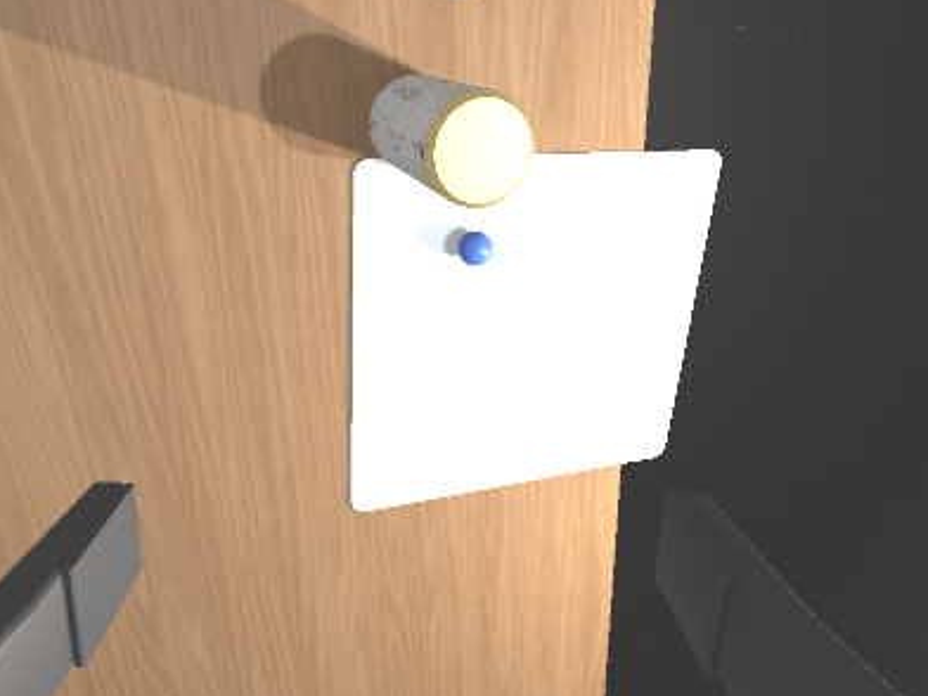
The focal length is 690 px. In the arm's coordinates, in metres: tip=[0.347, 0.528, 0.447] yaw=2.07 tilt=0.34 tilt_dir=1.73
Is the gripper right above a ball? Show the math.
Ball: at (474, 249)
Spot straight below the gripper: (220, 142)
Gap right in the picture ≈ 0.175 m
Gap up in the picture ≈ -0.080 m
Picture right, in the arm's axes = (cos(yaw), sin(yaw)) = (cos(2.07), sin(2.07)) = (-0.479, 0.878)
Picture up, in the arm's axes = (-sin(yaw), cos(yaw)) = (-0.878, -0.479)
Move = gap right · picture right + gap up · picture up = 0.175 · (-0.479, 0.878) + (-0.080) · (-0.878, -0.479) = (-0.014, 0.192) m
Target = tip + move = (0.347, 0.528) + (-0.014, 0.192) = (0.333, 0.720) m
Length of the move = √((-0.014)² + 0.192²) = 0.193 m
Lined up (within 0.02 m)? 0.193 ≥ 0.02, so no
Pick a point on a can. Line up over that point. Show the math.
Can: at (453, 138)
Spot straight below the gripper: (220, 142)
Gap right in the picture ≈ 0.115 m
Gap up in the picture ≈ 0.018 m
Picture right, in the arm's axes = (cos(yaw), sin(yaw)) = (cos(2.07), sin(2.07)) = (-0.479, 0.878)
Picture up, in the arm's axes = (-sin(yaw), cos(yaw)) = (-0.878, -0.479)
Move = gap right · picture right + gap up · picture up = 0.115 · (-0.479, 0.878) + 0.018 · (-0.878, -0.479) = (-0.071, 0.092) m
Target = tip + move = (0.347, 0.528) + (-0.071, 0.092) = (0.276, 0.620) m
Length of the move = √((-0.071)² + 0.092²) = 0.116 m
Lined up before the move (within 0.02 m)? 0.116 ≥ 0.02, so no
